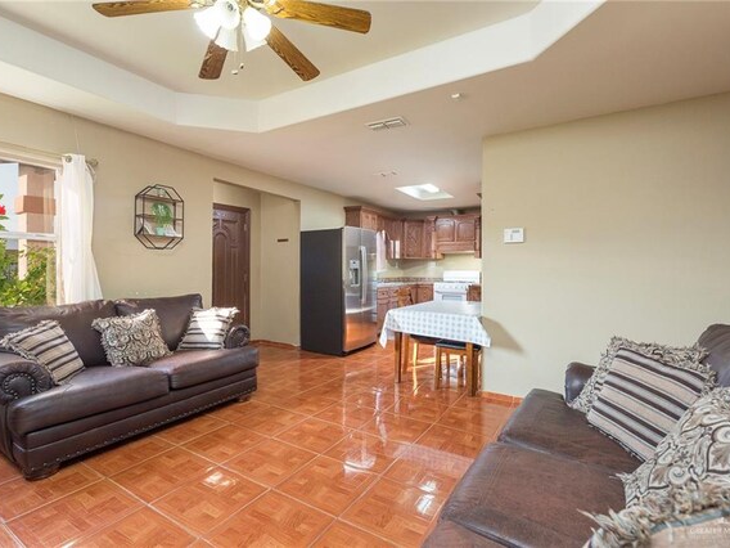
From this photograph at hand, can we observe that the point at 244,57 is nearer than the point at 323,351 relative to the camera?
Yes

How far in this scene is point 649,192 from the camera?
2.85m

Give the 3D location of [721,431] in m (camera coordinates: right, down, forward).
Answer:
(0.88, 0.39, 0.94)

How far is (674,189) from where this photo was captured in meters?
2.78

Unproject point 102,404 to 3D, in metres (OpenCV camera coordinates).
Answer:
(-1.60, 0.80, 2.19)

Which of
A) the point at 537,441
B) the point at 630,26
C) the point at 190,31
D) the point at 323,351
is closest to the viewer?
the point at 537,441

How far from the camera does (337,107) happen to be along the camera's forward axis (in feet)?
9.37

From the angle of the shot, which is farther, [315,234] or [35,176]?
[315,234]

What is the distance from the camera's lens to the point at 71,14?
2.11 meters

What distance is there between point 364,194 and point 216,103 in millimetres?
3207

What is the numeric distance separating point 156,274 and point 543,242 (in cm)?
362

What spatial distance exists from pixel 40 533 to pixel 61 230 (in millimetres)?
2210

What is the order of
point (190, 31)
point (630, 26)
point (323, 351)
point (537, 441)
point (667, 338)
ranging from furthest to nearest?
point (323, 351), point (667, 338), point (190, 31), point (630, 26), point (537, 441)

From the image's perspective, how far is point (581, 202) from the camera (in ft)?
10.1

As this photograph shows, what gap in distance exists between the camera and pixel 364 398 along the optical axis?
3.36 meters

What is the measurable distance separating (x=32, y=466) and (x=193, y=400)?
37.8 inches

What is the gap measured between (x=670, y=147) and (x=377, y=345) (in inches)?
161

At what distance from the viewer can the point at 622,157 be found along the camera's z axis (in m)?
2.93

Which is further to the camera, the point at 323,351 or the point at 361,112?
the point at 323,351

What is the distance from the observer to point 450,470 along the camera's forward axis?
2176 millimetres

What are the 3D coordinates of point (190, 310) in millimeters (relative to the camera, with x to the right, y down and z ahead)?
(-1618, 340, 3355)

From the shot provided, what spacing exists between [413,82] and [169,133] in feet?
7.41

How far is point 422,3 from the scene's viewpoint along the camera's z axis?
2084mm
